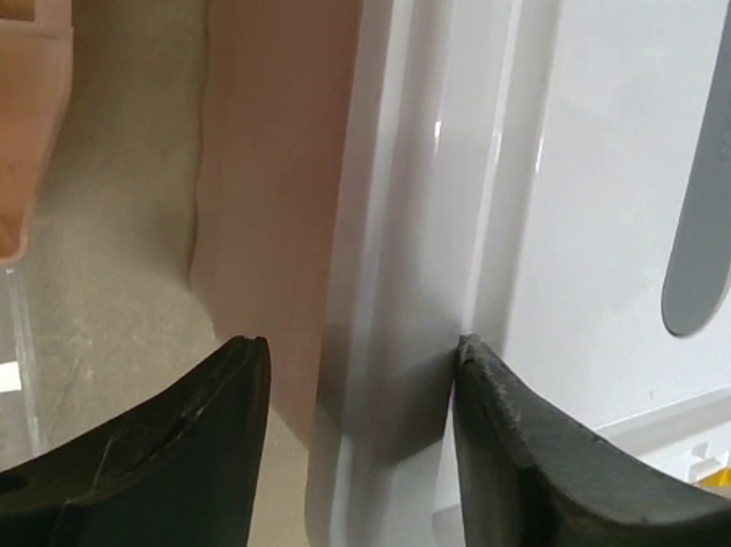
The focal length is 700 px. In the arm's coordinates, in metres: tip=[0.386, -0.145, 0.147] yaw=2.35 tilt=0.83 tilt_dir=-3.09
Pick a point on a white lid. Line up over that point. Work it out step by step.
White lid: at (554, 21)
Spot straight below the gripper: (358, 351)
Offset right in the picture: about 0.029 m
Offset up in the picture: about 0.067 m
Picture right, in the arm's axes = (cos(yaw), sin(yaw)) = (cos(2.35), sin(2.35)) = (-0.703, 0.711)
Picture up, in the arm's axes = (-sin(yaw), cos(yaw)) = (-0.711, -0.703)
Move = offset right * picture right + offset up * picture up = 0.029 * (-0.703, 0.711) + 0.067 * (-0.711, -0.703) = (-0.068, -0.026) m
Target = tip + move = (0.386, -0.145) + (-0.068, -0.026) = (0.318, -0.171) m
Length of the move = sqrt((-0.068)^2 + (-0.026)^2) = 0.073 m
Lined up to begin with (within 0.02 m)? 0.073 >= 0.02, so no
